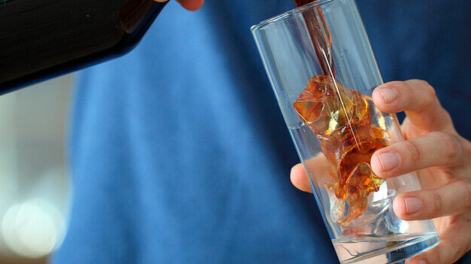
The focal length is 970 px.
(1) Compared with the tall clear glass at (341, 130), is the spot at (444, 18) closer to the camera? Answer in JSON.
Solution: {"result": false}
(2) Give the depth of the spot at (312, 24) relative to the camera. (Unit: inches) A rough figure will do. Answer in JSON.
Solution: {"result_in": 20}
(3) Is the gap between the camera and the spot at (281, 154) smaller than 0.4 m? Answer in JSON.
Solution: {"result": false}
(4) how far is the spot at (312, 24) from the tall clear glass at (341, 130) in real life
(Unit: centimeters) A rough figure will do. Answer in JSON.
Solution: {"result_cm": 6}
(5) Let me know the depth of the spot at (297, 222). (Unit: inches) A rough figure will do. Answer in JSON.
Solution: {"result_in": 28}
